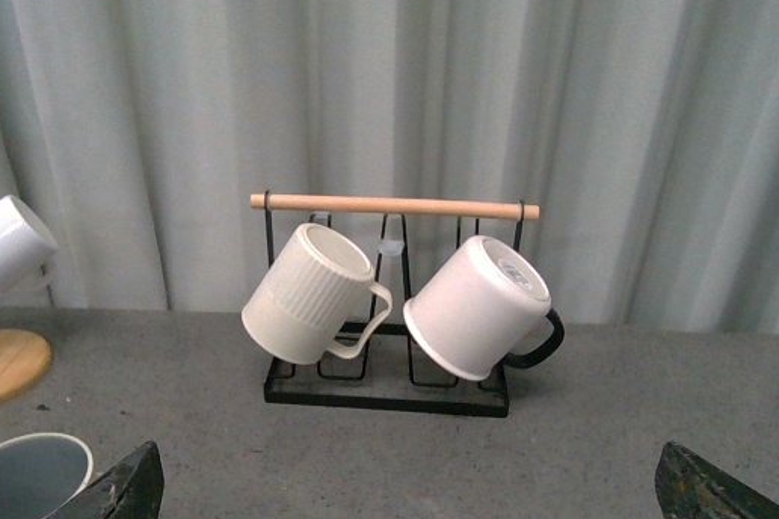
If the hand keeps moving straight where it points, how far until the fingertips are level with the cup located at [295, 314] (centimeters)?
roughly 35.0 centimeters
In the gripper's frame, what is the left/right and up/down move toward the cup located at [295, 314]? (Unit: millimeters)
53 millimeters left, then 169 millimeters down
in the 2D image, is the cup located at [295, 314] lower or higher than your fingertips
higher
